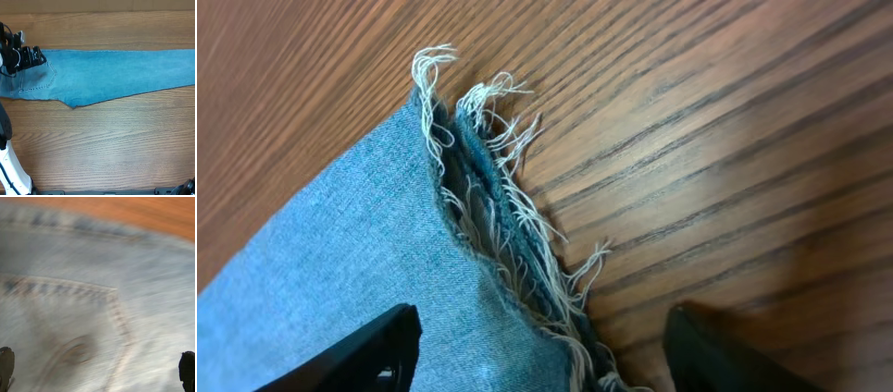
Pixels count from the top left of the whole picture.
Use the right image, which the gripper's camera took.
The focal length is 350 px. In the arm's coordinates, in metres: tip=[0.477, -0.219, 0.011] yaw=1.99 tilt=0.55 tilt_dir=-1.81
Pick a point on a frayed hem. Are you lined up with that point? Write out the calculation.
Frayed hem: pixel (502, 207)
Spot straight below the gripper: (565, 301)
Error right in the image: about -0.023 m
Error up in the image: about 0.028 m
Image right, in the arm's axes = (cos(yaw), sin(yaw)) = (cos(1.99), sin(1.99)) = (-0.407, 0.913)
Image up, in the arm's axes = (-sin(yaw), cos(yaw)) = (-0.913, -0.407)
Move = error right * image right + error up * image up = -0.023 * (-0.407, 0.913) + 0.028 * (-0.913, -0.407) = (-0.016, -0.032) m
Goal = tip + move = (0.477, -0.219) + (-0.016, -0.032) = (0.461, -0.251) m
Distance to move = sqrt((-0.016)^2 + (-0.032)^2) = 0.036 m
Lined up (within 0.02 m)? 0.036 >= 0.02, so no
